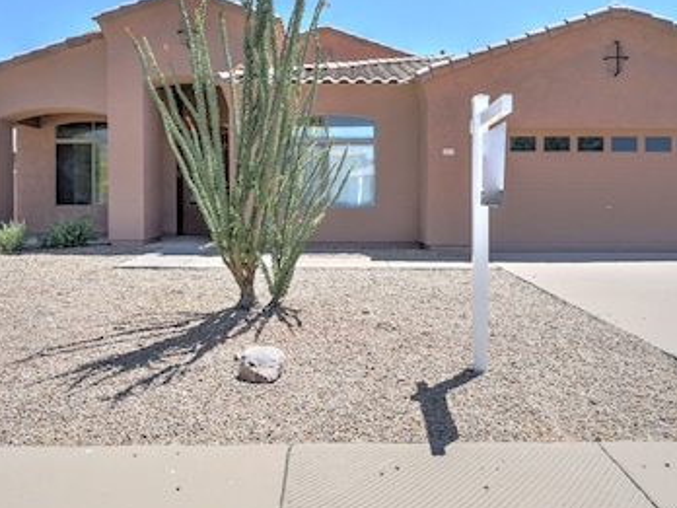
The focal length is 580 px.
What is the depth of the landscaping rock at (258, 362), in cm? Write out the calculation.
Edge pixels: (237, 362), (285, 362)
Physical size ~ 35.5 cm
Size in the image = 285 - 237 = 48 px
Distance = focal length * physical size / size in the image = 580 * 35.5 / 48 = 429.0 cm
